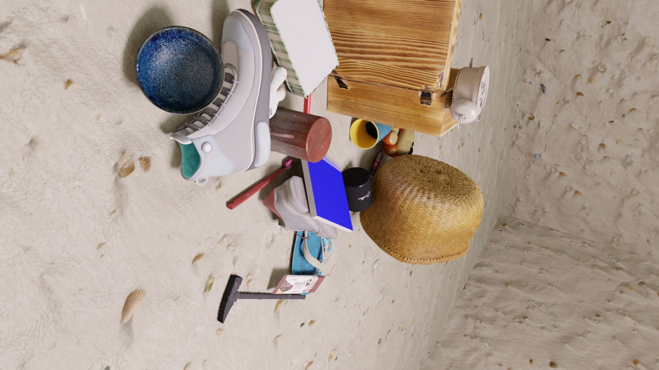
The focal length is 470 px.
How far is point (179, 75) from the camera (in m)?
0.617
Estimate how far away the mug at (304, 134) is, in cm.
88.5
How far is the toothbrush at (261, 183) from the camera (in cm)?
92.0
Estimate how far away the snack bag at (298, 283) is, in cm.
110.0
